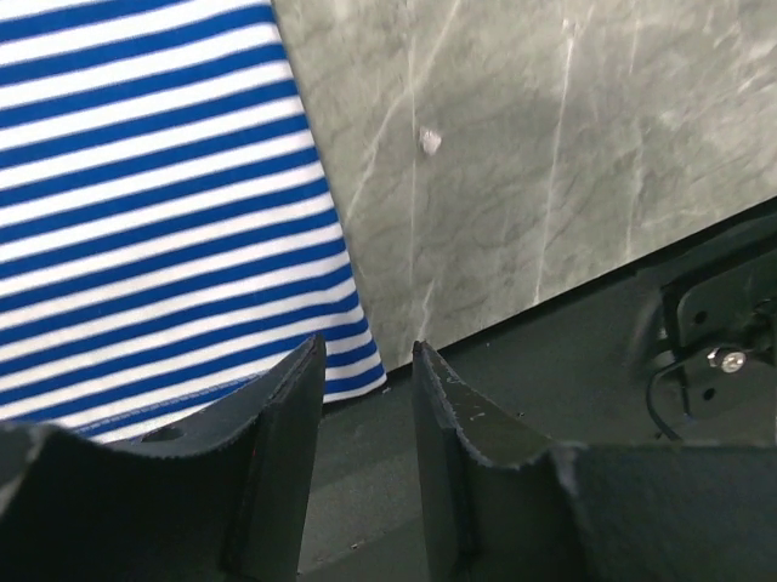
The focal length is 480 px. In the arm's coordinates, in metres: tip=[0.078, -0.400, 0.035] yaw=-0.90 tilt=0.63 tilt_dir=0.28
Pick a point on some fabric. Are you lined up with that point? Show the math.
Fabric: at (174, 255)
Spot straight below the gripper: (353, 325)
Offset right in the picture ≈ -0.057 m
Offset up in the picture ≈ 0.028 m
Picture right, in the arm's axes = (cos(yaw), sin(yaw)) = (cos(-0.90), sin(-0.90)) = (0.622, -0.783)
Picture up, in the arm's axes = (-sin(yaw), cos(yaw)) = (0.783, 0.622)
Move = offset right × picture right + offset up × picture up = -0.057 × (0.622, -0.783) + 0.028 × (0.783, 0.622) = (-0.014, 0.062) m
Target = tip + move = (0.078, -0.400) + (-0.014, 0.062) = (0.064, -0.338) m
Distance to move = √((-0.014)² + 0.062²) = 0.064 m
Lined up (within 0.02 m)? 0.064 ≥ 0.02, so no
